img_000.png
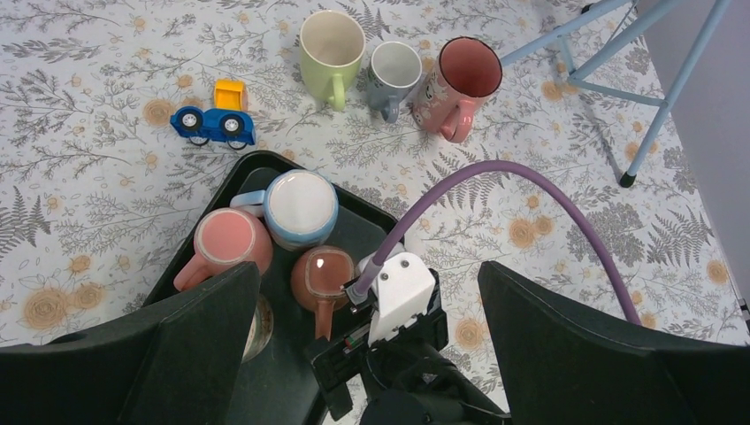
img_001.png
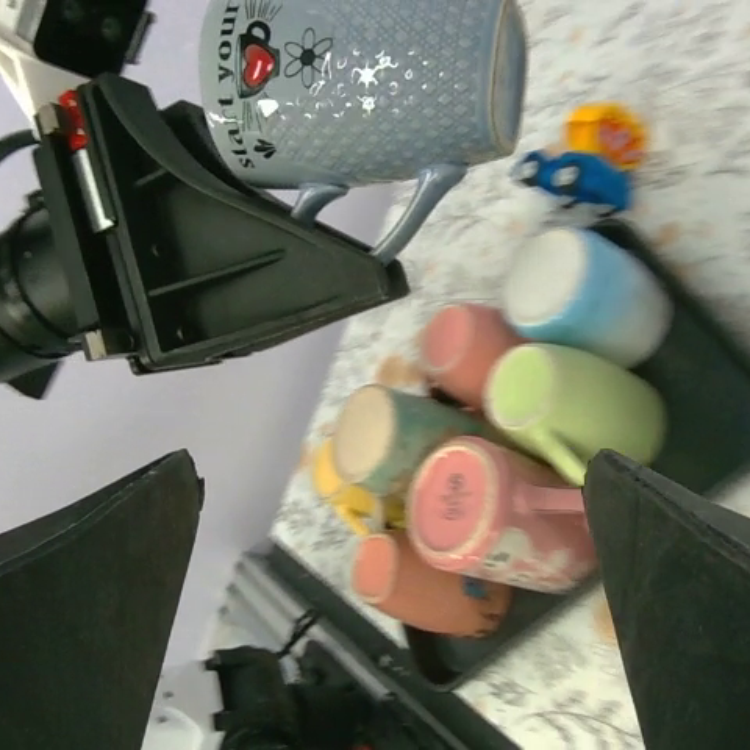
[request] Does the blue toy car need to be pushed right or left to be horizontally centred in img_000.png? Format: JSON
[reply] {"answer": "right"}
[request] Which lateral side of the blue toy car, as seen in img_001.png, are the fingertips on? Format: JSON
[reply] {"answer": "left"}
